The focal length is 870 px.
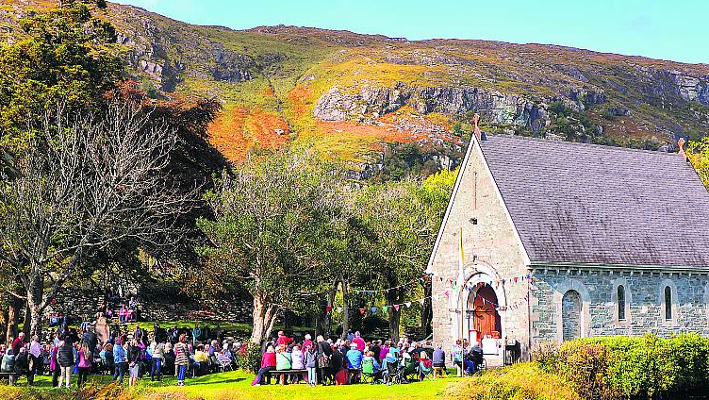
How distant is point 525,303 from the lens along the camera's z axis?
33.8 meters

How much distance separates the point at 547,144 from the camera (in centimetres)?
3937

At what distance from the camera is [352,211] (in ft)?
147

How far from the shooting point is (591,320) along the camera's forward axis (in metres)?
34.7

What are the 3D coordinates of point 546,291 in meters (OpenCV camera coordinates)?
(7.49, 3.60, 34.04)

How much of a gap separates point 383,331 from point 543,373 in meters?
23.3

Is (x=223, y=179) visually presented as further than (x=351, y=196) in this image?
No

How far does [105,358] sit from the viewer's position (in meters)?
29.8

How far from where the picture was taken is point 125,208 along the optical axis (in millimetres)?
33976

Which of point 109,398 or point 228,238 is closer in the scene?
point 109,398

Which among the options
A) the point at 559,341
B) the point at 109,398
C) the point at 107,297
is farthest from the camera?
the point at 107,297

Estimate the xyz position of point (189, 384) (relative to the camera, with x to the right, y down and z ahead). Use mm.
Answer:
(-5409, 6061, 28300)

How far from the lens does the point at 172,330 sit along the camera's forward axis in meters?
36.3

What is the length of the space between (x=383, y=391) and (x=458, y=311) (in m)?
12.0

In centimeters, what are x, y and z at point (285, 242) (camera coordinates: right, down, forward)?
(-283, 175, 3538)

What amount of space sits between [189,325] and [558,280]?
742 inches

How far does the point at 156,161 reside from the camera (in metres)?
39.5

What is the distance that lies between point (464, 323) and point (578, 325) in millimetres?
4934

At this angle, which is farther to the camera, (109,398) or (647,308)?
(647,308)

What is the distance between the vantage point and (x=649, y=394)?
28821 millimetres

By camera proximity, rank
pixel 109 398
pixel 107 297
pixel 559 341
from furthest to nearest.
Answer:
pixel 107 297
pixel 559 341
pixel 109 398

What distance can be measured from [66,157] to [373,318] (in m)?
21.9

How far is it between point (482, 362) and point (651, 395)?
5.81m
